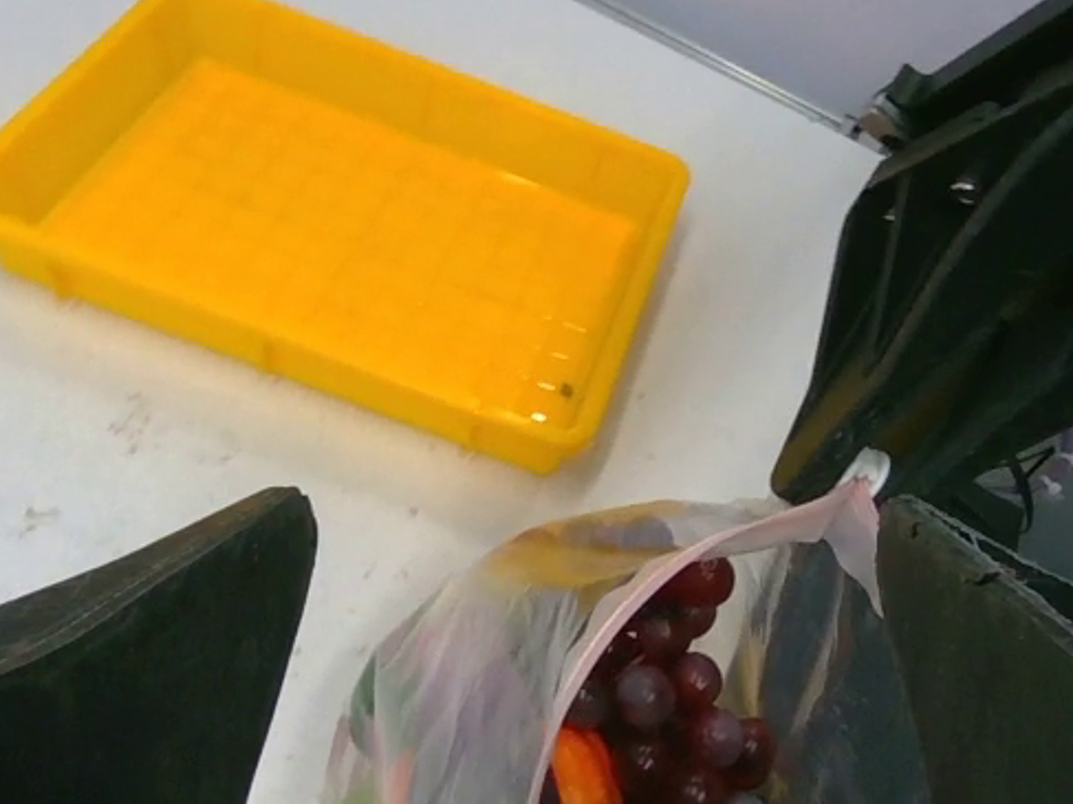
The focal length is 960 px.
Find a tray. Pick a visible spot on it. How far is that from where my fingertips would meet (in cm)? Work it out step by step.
Where the fingertips would meet: at (592, 510), depth ≈ 14.9 cm
Tray: at (269, 186), depth ≈ 62.7 cm
Forward = object depth - fingertip depth = 62.7 - 14.9 = 47.8 cm
Right of the fingertips ≈ -22.9 cm
Down from the fingertips ≈ -15.9 cm
Straight-line distance = √(forward² + right² + down²) = √(47.8² + (-22.9)² + (-15.9)²) = 55.3 cm
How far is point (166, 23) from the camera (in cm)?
63.2
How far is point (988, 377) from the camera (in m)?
0.21
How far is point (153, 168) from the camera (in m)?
0.61
